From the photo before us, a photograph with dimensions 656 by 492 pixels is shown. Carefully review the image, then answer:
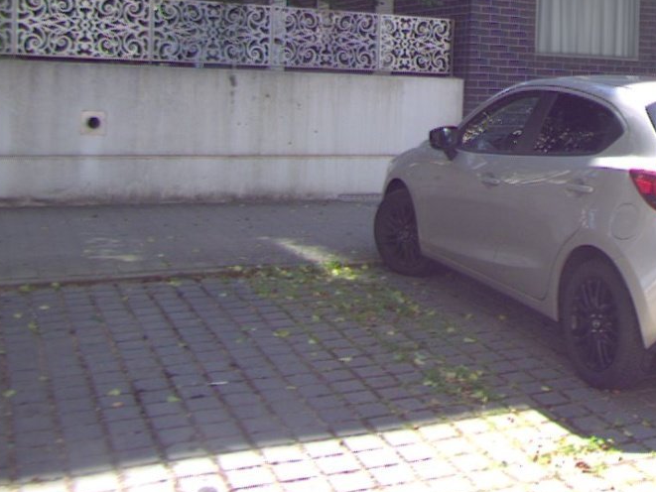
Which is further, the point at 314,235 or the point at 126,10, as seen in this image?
the point at 126,10

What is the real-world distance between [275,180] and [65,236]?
3009 mm

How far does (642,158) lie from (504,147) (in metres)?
1.34

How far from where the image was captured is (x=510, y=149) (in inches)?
214

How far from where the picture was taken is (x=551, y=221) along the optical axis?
5.03m

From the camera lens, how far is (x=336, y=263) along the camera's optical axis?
23.4 feet

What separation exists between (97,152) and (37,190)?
2.00 feet

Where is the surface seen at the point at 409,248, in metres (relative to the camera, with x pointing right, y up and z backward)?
(0.59, -0.03, -7.09)

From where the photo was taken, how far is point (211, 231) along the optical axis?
315 inches

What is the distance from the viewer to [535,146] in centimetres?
533

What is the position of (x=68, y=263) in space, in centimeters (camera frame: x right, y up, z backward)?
(-163, -9, -696)

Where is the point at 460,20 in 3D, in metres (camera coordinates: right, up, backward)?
(1.46, 2.41, -10.73)

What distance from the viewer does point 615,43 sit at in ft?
37.1

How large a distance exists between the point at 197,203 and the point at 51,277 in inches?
118

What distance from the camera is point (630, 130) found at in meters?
4.54

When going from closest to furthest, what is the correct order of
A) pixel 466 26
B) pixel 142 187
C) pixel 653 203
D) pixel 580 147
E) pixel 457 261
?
pixel 653 203 < pixel 580 147 < pixel 457 261 < pixel 142 187 < pixel 466 26

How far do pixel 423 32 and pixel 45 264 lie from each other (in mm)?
5699

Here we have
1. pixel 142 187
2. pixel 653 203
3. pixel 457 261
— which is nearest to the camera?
pixel 653 203

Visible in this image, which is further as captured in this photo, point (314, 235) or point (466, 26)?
point (466, 26)

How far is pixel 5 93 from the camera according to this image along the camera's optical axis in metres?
9.57

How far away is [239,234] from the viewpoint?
791 centimetres

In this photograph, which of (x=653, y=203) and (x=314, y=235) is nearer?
(x=653, y=203)

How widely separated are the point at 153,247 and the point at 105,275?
2.33 feet
